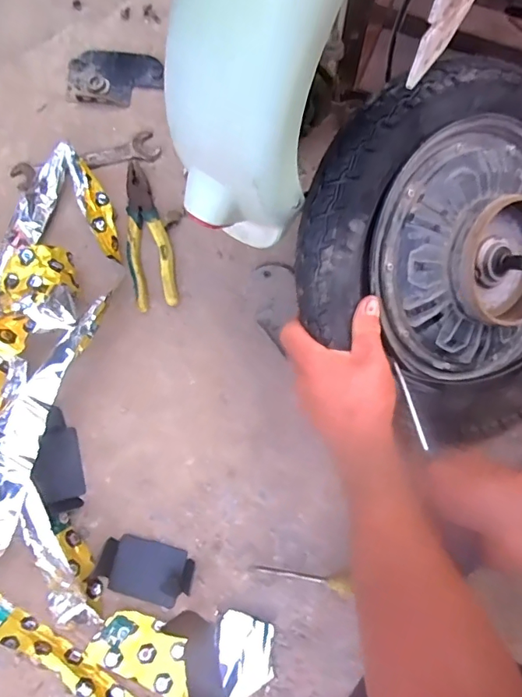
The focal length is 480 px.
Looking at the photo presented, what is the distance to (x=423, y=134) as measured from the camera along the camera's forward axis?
1.404 feet

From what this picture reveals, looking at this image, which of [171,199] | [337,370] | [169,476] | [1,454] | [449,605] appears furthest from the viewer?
[171,199]

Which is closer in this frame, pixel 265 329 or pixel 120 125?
pixel 265 329

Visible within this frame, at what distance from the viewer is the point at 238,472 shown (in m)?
0.561

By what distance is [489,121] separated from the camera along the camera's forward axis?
1.501 feet

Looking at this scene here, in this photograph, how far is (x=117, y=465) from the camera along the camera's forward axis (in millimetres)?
563

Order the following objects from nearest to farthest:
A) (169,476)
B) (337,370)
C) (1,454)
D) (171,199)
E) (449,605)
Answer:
(449,605)
(337,370)
(1,454)
(169,476)
(171,199)

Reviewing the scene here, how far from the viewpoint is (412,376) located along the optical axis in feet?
1.535

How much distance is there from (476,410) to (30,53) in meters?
0.779

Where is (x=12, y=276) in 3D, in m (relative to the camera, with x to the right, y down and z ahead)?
(-0.279, -0.081, 0.542)

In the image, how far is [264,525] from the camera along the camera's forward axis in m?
0.549

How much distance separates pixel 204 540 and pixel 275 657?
0.143 metres

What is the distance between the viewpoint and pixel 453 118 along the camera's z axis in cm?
43.3

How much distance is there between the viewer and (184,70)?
0.321 meters

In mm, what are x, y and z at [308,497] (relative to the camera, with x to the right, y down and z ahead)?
(54, 170, 549)

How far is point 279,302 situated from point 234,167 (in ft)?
0.848

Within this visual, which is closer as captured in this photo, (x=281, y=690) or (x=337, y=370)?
(x=337, y=370)

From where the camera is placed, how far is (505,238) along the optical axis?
47.6cm

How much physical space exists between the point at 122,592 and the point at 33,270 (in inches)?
14.51

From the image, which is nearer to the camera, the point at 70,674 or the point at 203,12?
the point at 203,12

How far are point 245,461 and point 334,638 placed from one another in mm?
211

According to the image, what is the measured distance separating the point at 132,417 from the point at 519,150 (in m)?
0.508

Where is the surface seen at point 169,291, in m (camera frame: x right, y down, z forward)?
(-0.112, -0.069, 0.592)
